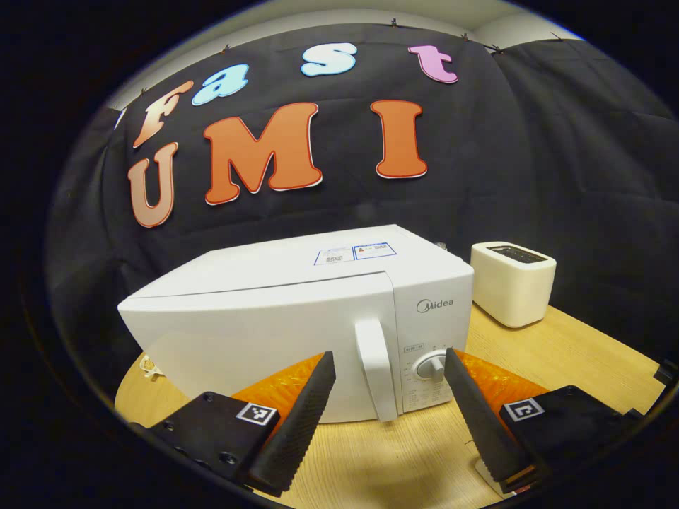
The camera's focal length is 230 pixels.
Find the depth of the surface at (x=424, y=401). In centimetres, please. A rough figure will do. Just the number. 21
What's the camera depth reading for the surface at (x=497, y=254)? In centimetres, please. A rough figure will do. Just the number. 36
Camera-wise, the surface at (x=393, y=100) or the surface at (x=563, y=329), which is closer? surface at (x=563, y=329)
Please report the distance between the lens and the surface at (x=576, y=281). In centimetres, please. A rough figure will do. Just the number. 45
What's the camera's distance to the surface at (x=199, y=243)? In centimetres, please. A rough figure will do. Just the number. 65
Is the separation between the surface at (x=525, y=239) and the camera under 100 cm? Write 1 for yes and 0 for no. 1
